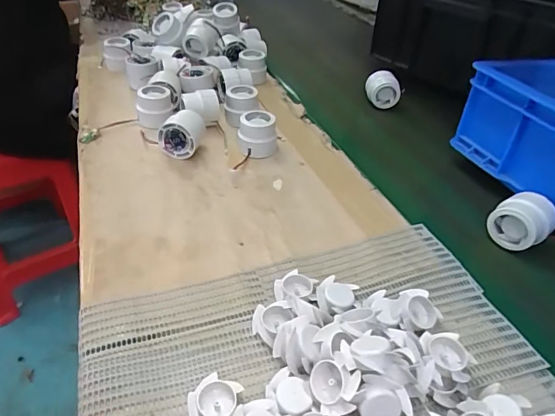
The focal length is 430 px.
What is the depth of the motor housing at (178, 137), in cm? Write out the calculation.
Opposite edges: (181, 109), (181, 159)
Actual size ≈ 6.9 cm
Size in the image = 159 − 109 = 50 px
Distance from the camera = focal length × actual size / size in the image = 430 × 6.9 / 50 = 59.3 cm
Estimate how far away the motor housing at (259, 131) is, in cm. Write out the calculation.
Opposite edges: (257, 109), (257, 158)
Actual size ≈ 6.9 cm
Size in the image = 158 − 109 = 49 px
Distance from the camera = focal length × actual size / size in the image = 430 × 6.9 / 49 = 60.6 cm
